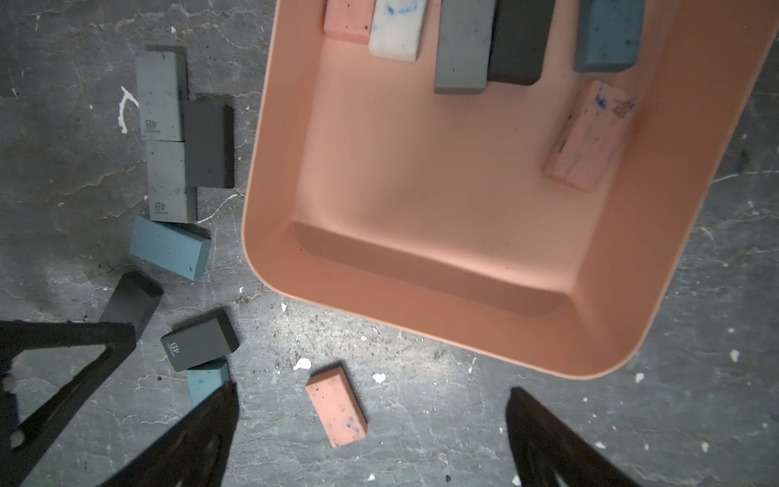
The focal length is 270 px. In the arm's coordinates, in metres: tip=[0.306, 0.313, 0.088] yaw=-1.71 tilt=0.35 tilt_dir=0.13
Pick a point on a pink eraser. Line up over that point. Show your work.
Pink eraser: pixel (337, 411)
Spot straight below the gripper: (389, 312)
Offset right in the picture: about -0.033 m
Offset up in the picture: about -0.061 m
Picture right, in the arm's axes = (cos(yaw), sin(yaw)) = (cos(-1.71), sin(-1.71)) = (-0.139, -0.990)
Picture up, in the arm's axes = (-sin(yaw), cos(yaw)) = (0.990, -0.139)
Move = offset right * picture right + offset up * picture up = -0.033 * (-0.139, -0.990) + (-0.061) * (0.990, -0.139) = (-0.056, 0.041) m
Target = tip + move = (0.306, 0.313) + (-0.056, 0.041) = (0.250, 0.354) m
Length of the move = sqrt((-0.056)^2 + 0.041^2) = 0.069 m
Lined up before the move (within 0.02 m)? 0.069 >= 0.02, so no
